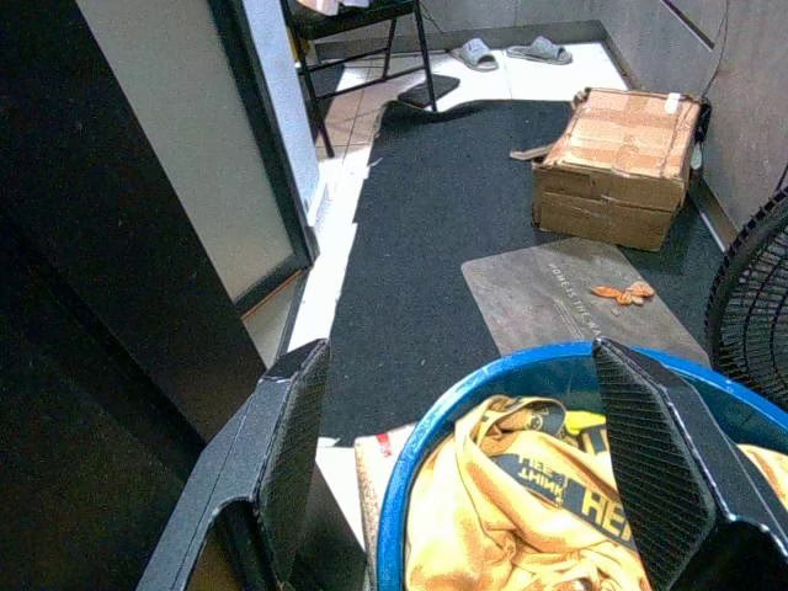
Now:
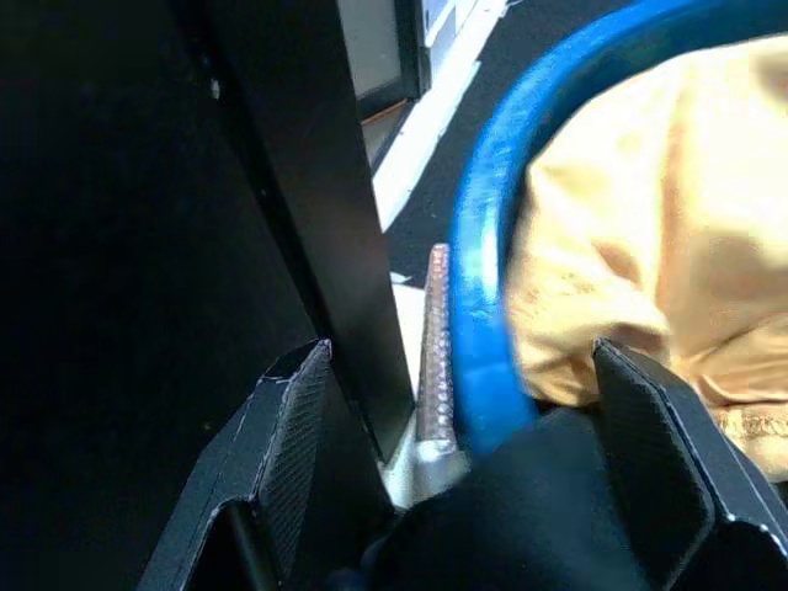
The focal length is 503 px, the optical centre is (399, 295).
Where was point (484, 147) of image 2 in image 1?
[389, 512]
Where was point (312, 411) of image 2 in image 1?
on the gripper
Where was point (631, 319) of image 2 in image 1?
out of view
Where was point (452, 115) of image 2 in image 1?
[343, 277]
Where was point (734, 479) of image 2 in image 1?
on the gripper
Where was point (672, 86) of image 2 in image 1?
[472, 451]
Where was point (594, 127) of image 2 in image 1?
[439, 489]
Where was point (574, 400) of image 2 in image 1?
out of view
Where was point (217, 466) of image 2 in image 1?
on the gripper
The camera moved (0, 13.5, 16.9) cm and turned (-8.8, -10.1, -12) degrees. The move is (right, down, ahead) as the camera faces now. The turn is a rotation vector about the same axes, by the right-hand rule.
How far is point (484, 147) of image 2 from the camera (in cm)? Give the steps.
In image 1: (389, 512)
Lens distortion: small
With the camera's turn undone = (389, 512) rotated by (8.8, 10.1, 12) degrees = (441, 429)
Parallax in y = 429 - 147 = 282 px
Pixels from centre = 429 - 295 = 134 px
Depth = (focal length * move down - pixels from centre * move ahead) / parallax = (503 * 13.5 - 134 * 16.9) / 282 = (6790.5 - 2264.6) / 282 = 4525.9 / 282 = 16.0 cm
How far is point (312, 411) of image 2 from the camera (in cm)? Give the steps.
In image 1: it moves with the camera, so can't triangulate
Depth by eye ≈ 10.2 cm
